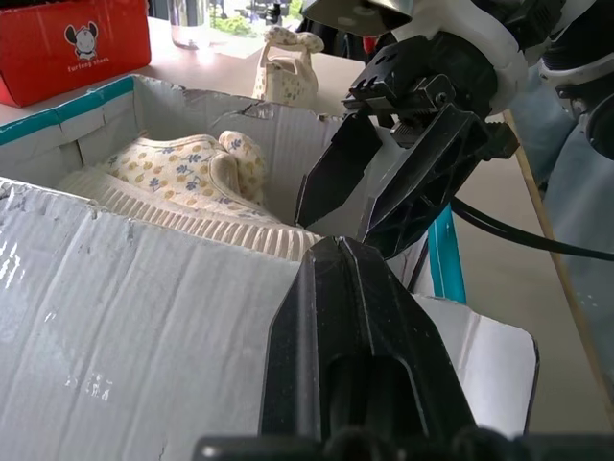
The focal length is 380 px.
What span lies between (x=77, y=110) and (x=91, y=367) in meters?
0.157

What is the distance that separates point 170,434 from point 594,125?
0.272 metres

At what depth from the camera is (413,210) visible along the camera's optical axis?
0.137 m

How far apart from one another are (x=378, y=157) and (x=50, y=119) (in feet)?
0.557

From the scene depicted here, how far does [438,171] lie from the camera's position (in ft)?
0.442

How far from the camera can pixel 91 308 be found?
0.113 meters

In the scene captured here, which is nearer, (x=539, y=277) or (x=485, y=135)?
(x=485, y=135)

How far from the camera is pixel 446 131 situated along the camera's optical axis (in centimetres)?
13.5

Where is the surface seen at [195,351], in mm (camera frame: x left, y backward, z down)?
(31, -106, 33)

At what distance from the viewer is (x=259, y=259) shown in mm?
112

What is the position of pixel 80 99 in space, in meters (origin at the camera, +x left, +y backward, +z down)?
(0.123, -0.206, -0.073)

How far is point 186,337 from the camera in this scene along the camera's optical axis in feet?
0.351

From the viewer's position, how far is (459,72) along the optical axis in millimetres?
150

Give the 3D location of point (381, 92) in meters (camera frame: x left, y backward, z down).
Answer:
(-0.032, -0.157, -0.058)

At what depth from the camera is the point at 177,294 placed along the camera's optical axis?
11.1cm

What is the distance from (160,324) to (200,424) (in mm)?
30

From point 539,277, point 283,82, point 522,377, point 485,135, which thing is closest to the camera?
point 522,377

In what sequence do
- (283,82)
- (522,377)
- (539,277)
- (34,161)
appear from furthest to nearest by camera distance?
1. (283,82)
2. (539,277)
3. (34,161)
4. (522,377)

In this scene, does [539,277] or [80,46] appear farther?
[80,46]

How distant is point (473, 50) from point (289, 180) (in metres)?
0.126

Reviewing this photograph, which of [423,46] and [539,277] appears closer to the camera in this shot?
[423,46]

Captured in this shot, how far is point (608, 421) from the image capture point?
0.637 ft

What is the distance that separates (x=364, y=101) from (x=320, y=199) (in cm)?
5.0
